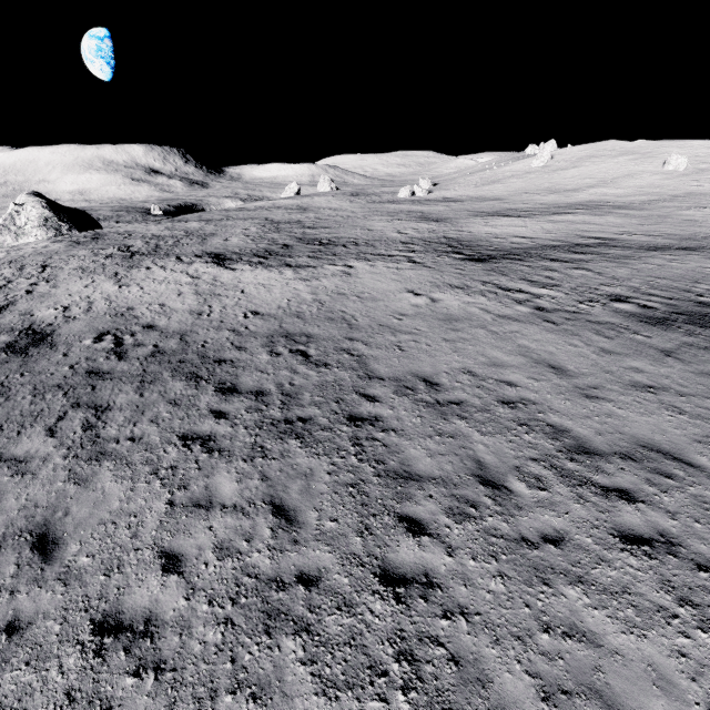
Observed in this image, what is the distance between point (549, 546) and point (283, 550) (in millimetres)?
4438

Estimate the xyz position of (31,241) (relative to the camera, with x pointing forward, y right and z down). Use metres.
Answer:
(43.66, -39.77, -13.98)

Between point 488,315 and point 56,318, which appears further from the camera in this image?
point 56,318

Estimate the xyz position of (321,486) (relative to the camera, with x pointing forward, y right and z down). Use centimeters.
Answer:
(718, -68, 266)

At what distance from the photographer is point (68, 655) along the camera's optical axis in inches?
187

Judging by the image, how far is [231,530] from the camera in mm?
6340

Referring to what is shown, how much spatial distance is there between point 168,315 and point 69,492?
10.9 meters

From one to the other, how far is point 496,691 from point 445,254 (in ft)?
85.7

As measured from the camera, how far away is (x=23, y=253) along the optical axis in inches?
1302

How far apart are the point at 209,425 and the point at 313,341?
5.47 meters

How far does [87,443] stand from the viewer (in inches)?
339

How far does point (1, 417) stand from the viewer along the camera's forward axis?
9664 mm

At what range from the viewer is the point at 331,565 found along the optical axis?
225 inches

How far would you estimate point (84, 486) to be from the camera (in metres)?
7.38

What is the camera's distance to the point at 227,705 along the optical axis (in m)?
4.24

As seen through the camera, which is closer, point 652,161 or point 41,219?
point 41,219

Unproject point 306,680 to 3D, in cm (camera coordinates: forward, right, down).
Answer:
(442, -60, 406)

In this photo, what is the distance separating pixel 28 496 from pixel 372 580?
23.3 ft

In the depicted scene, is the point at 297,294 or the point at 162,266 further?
the point at 162,266

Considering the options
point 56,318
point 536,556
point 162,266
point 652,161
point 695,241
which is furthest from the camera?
point 652,161

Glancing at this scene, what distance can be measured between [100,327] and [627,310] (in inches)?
904

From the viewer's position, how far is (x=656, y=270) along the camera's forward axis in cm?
2119

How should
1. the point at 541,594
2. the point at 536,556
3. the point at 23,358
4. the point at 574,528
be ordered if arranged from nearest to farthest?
the point at 541,594 < the point at 536,556 < the point at 574,528 < the point at 23,358
